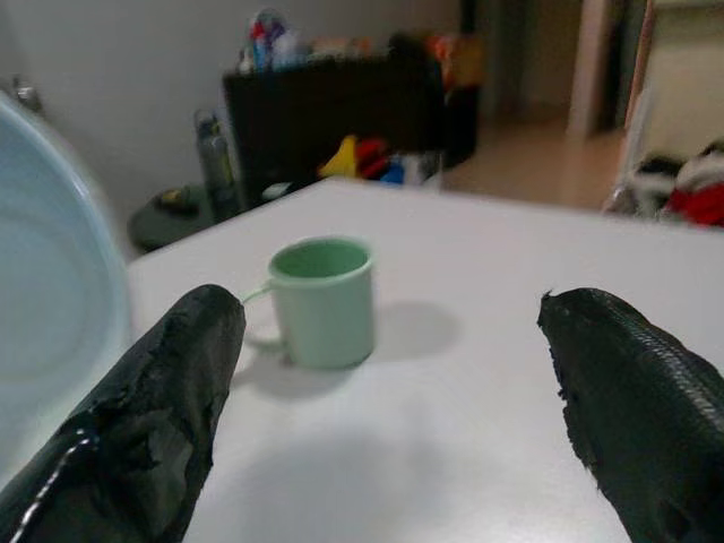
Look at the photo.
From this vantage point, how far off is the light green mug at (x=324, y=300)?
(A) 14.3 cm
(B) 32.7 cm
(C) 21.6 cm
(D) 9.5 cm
B
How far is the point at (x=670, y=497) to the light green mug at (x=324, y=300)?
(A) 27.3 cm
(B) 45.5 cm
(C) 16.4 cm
A
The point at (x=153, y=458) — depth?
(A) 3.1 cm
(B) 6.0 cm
B
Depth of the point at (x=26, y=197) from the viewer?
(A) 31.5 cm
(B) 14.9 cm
B
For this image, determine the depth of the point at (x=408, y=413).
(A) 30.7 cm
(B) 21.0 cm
A
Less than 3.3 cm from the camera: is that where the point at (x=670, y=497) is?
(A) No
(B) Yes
A
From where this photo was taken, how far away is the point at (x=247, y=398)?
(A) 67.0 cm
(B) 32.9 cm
B
